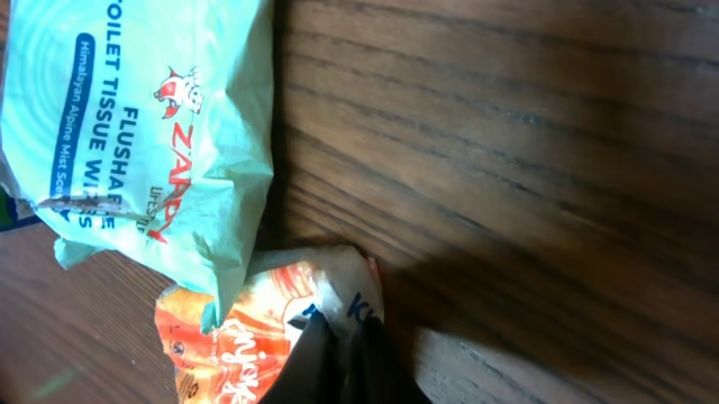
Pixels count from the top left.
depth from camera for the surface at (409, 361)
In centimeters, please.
approx. 10.3cm
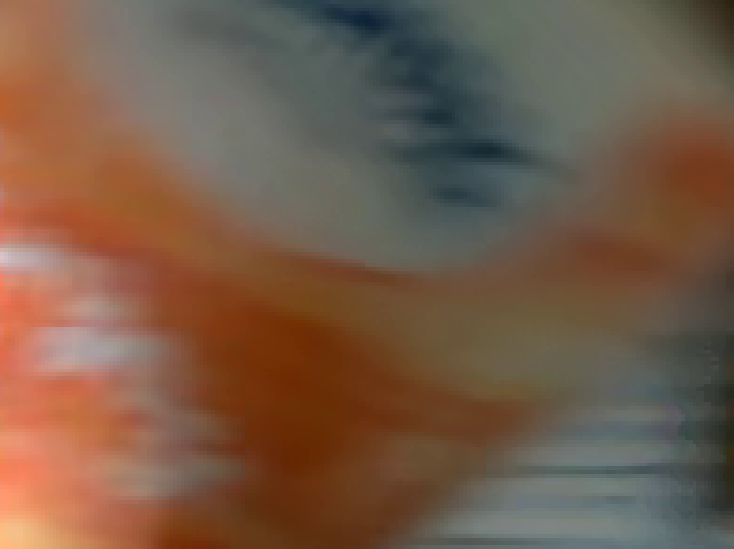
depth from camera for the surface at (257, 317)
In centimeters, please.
approx. 7.6cm
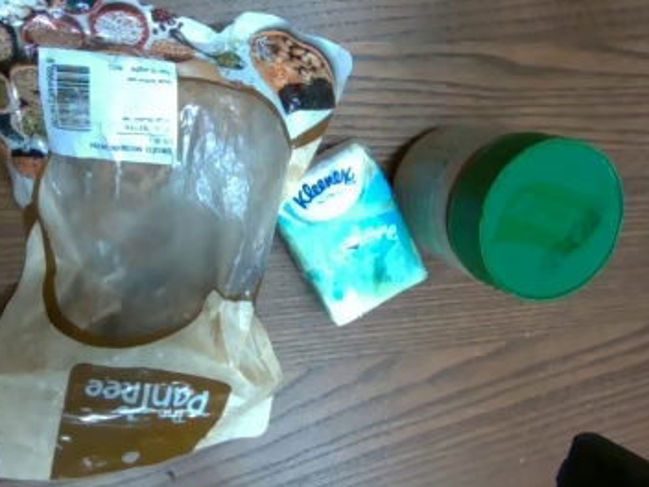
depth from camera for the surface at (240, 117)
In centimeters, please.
approx. 23.5cm
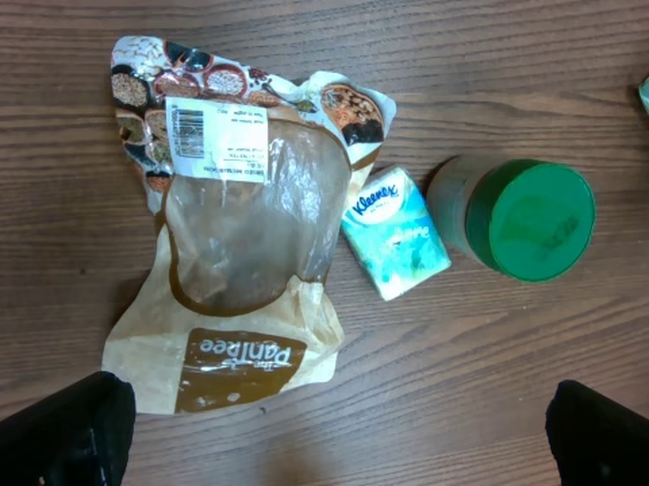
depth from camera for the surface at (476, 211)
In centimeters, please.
approx. 23.7cm
